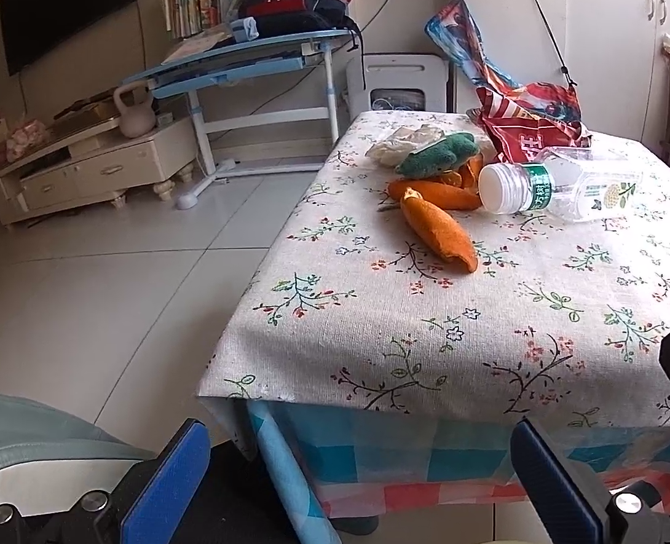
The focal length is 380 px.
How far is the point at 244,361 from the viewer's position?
207mm

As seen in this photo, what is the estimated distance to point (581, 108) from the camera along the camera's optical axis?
110.6cm

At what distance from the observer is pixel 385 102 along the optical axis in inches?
51.48

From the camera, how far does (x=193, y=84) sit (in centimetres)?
113.0

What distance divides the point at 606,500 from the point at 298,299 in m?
0.19

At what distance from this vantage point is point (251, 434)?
0.23 m

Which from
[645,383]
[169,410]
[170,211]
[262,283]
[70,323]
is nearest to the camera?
[645,383]

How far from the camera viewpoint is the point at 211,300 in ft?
3.14

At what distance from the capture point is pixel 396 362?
18.8 cm

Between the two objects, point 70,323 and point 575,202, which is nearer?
point 575,202

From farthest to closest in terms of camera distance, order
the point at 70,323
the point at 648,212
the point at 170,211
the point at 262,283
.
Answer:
the point at 170,211
the point at 70,323
the point at 648,212
the point at 262,283

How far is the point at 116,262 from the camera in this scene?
120.3 centimetres

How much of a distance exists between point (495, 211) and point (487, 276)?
7.2cm

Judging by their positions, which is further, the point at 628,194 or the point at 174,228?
the point at 174,228

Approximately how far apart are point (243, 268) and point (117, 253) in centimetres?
59.3

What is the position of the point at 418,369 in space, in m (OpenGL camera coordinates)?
(0.043, -0.049, -0.185)

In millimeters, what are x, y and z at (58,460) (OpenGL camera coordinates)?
(-279, -172, -265)

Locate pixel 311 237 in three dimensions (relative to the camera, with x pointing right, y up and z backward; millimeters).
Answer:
(-17, 25, -279)

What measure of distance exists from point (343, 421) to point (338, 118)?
4.568 feet

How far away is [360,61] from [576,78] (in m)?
0.79

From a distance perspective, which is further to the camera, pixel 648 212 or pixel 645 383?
pixel 648 212

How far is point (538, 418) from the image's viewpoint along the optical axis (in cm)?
17.6

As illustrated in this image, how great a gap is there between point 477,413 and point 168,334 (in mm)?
846
